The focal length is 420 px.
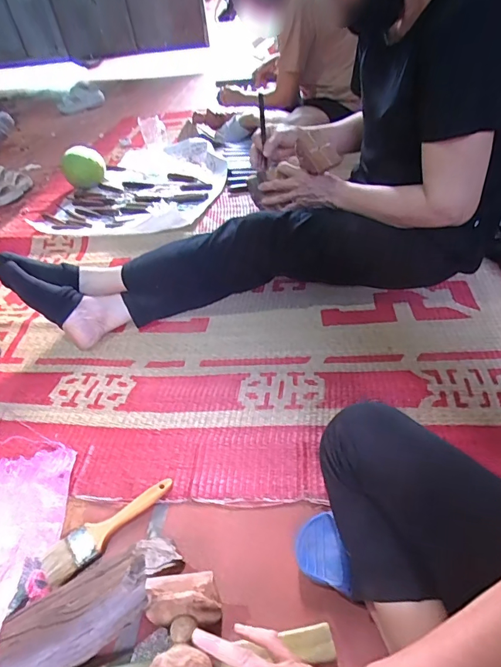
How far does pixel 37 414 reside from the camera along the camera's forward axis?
2.354 ft

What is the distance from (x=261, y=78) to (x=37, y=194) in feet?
3.28

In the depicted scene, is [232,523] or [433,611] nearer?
[433,611]

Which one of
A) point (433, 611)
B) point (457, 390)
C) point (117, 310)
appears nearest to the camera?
point (433, 611)

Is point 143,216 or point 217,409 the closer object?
point 217,409

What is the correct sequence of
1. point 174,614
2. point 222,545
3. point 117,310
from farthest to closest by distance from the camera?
point 117,310, point 222,545, point 174,614

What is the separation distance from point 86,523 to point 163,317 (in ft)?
1.40

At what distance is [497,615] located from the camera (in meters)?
0.33

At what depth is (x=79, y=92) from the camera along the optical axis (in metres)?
2.17

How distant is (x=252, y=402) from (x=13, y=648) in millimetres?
416

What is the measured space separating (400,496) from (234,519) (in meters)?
0.23

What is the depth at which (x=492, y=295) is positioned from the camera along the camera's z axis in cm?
85.3

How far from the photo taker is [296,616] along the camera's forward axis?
0.48 meters

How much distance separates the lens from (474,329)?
2.583 feet

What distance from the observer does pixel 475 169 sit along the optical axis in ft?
2.16

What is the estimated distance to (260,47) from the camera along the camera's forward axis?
2299mm

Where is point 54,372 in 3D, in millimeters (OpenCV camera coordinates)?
(-365, 73, 789)

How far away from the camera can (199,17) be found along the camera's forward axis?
226.7 cm

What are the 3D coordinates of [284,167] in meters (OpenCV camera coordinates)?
(0.068, -0.328, 0.834)

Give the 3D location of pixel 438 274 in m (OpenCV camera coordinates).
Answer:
(0.380, -0.120, 0.853)

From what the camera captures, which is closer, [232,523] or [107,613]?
[107,613]

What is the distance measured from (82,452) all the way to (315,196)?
2.036 ft

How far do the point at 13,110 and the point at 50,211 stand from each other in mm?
1229
